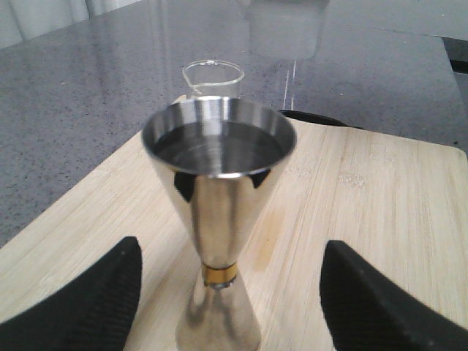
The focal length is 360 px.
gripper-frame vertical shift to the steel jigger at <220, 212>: up by 20 millimetres
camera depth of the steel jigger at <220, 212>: 106 millimetres
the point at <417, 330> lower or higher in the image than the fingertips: lower
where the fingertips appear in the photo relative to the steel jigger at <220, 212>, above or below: below
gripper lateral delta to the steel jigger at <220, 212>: left by 4 millimetres
